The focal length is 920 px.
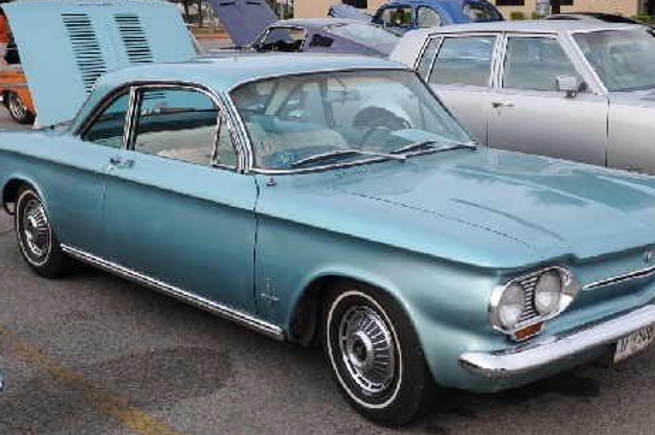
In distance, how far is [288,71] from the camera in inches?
190

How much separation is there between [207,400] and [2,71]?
11.1 m

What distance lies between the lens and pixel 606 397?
13.8ft

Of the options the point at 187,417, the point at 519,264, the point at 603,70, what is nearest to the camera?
the point at 519,264

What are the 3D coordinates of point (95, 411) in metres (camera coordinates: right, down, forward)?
(-1.05, 0.88, 4.18)

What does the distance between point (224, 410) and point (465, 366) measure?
1.26m

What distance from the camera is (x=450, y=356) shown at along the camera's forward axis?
3531 mm

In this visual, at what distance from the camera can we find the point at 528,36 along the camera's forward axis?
7297 mm

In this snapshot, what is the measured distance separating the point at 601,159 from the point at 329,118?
282 centimetres

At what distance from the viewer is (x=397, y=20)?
62.5ft

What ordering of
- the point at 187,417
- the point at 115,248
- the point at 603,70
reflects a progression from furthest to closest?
1. the point at 603,70
2. the point at 115,248
3. the point at 187,417

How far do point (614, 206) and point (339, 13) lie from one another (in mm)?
16013

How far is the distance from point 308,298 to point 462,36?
165 inches

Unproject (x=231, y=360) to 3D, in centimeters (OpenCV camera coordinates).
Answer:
(-49, 74, 476)

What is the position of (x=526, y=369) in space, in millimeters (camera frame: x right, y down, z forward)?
(744, 566, 3408)

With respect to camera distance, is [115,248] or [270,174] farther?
[115,248]

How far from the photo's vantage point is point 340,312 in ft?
13.2

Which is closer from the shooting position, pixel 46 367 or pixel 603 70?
pixel 46 367

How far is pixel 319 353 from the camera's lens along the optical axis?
4821 mm

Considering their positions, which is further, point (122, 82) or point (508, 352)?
point (122, 82)

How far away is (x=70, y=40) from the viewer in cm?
778

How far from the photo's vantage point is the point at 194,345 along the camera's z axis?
4.97 m

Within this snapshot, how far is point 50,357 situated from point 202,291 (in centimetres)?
92
